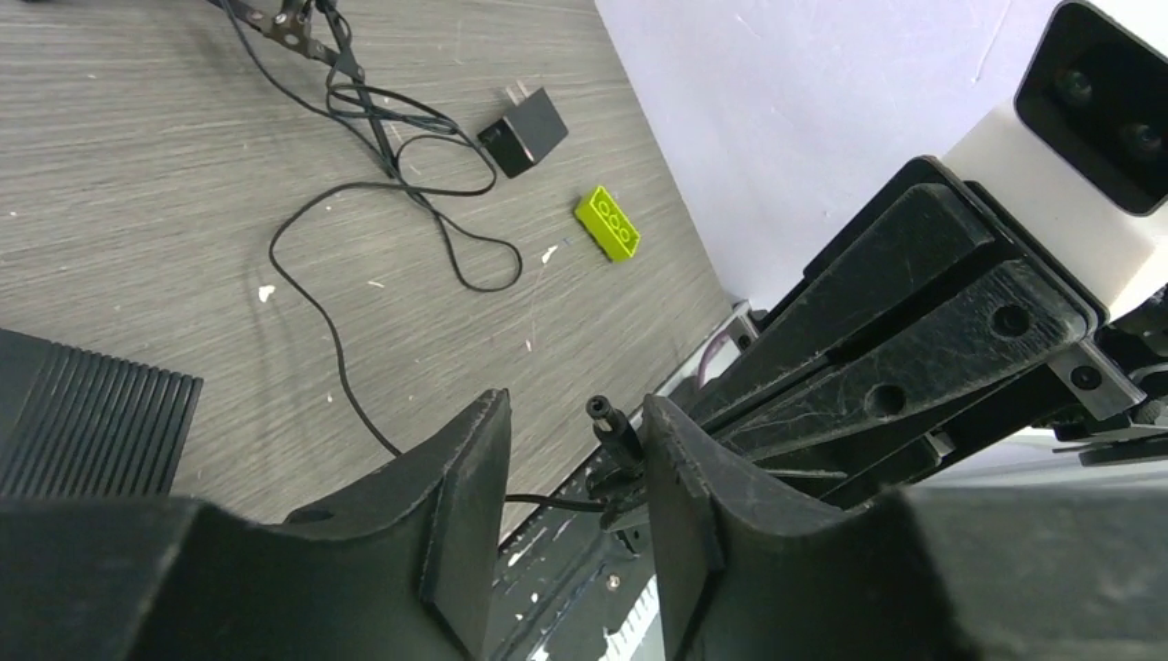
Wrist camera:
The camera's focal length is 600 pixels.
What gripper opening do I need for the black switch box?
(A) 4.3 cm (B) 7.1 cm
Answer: A
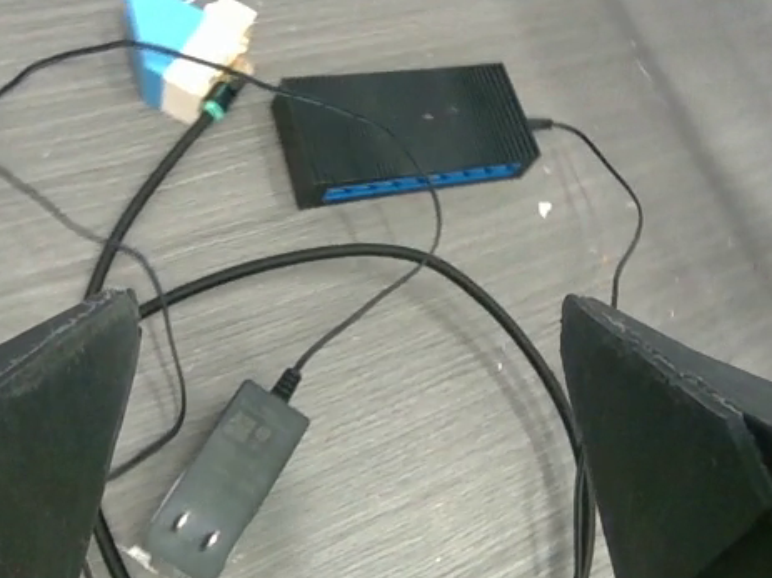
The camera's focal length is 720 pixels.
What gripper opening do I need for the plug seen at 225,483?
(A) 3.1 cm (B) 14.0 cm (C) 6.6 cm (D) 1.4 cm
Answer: A
